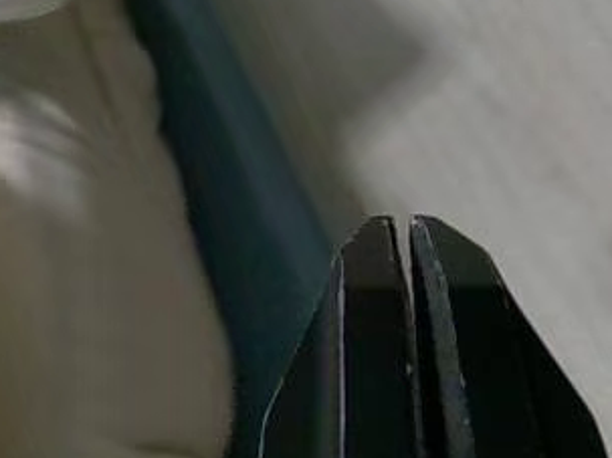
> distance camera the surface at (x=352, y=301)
8.6 cm
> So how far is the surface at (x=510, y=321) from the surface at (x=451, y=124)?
64.2 cm
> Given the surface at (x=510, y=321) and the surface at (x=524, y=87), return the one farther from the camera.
The surface at (x=524, y=87)
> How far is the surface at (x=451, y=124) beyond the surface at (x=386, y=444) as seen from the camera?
63.6 cm
